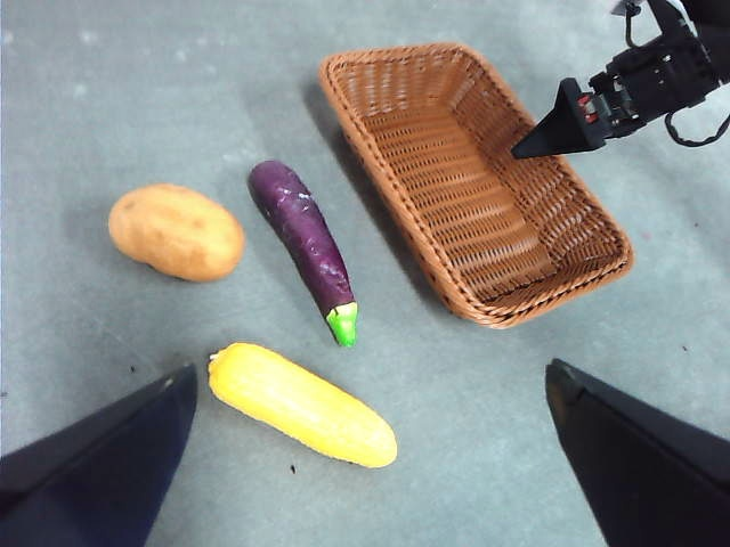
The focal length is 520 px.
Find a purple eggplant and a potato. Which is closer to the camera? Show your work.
Purple eggplant: pixel (280, 194), depth ≈ 41.2 cm
Potato: pixel (165, 227), depth ≈ 34.8 cm
Comparison: 34.8 < 41.2
Answer: potato
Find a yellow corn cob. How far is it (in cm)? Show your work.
Position in the image: (254, 381)
Edges: (212, 358), (396, 454)
Apparent size = √((396 − 212)² + (454 − 358)²) = 208 px
Actual size ≈ 13.6 cm
Depth = focal length × actual size / apparent size = 520 × 13.6 / 208 = 34.0 cm
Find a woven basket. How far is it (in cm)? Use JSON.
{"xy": [510, 238], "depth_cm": 50.2}
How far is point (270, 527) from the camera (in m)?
0.321
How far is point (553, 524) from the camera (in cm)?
37.7
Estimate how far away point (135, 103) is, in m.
0.464
